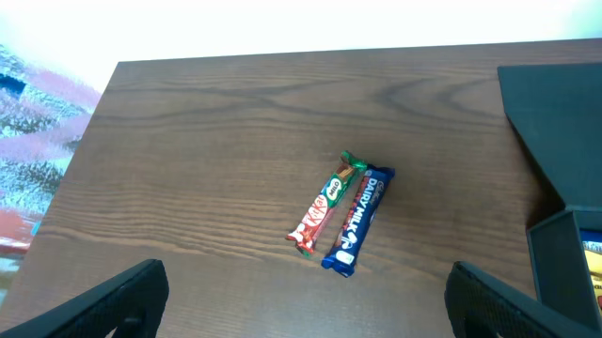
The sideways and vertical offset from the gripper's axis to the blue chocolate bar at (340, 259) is 1.7 inches to the right and 6.9 inches down.
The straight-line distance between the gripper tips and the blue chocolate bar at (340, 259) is 10.6 inches.
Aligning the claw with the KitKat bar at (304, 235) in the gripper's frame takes 0.1 inches to the right and 6.5 inches down.
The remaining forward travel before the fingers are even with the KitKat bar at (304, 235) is 9.0 inches.
